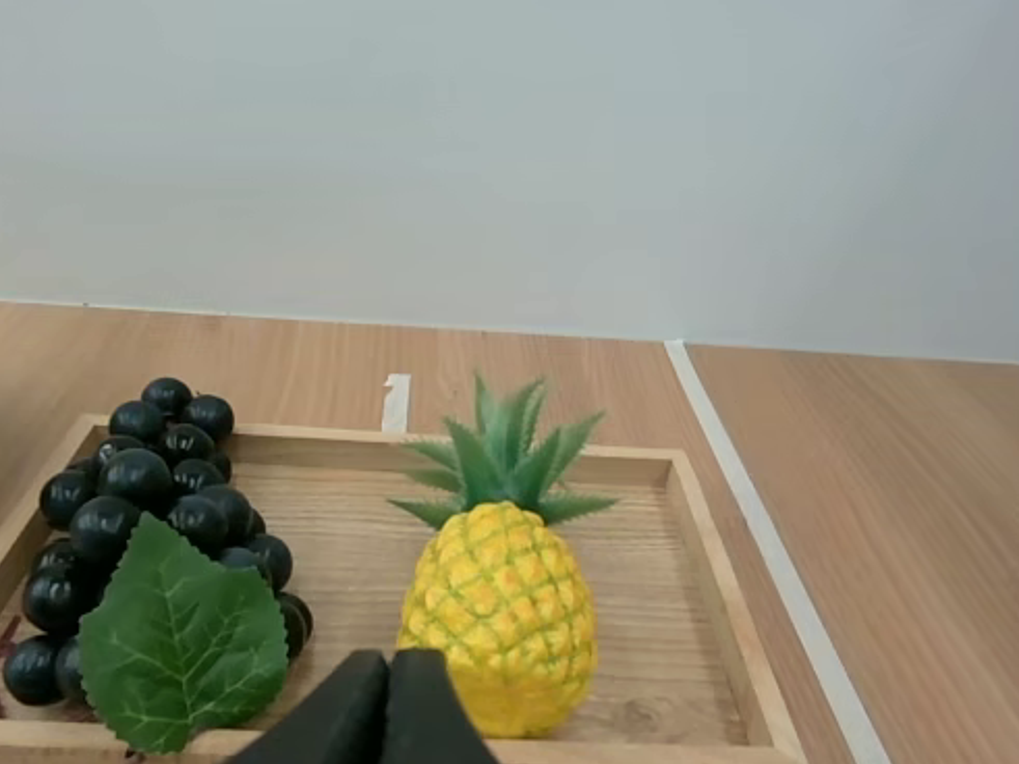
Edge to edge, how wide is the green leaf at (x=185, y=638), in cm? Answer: 5.4 cm
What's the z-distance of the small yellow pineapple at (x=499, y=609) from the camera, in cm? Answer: The camera is 21.3 cm from the small yellow pineapple at (x=499, y=609).
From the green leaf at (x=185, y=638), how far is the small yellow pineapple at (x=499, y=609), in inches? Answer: Looks like 3.4 in.
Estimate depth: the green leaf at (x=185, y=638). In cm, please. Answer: The depth is 21.7 cm.
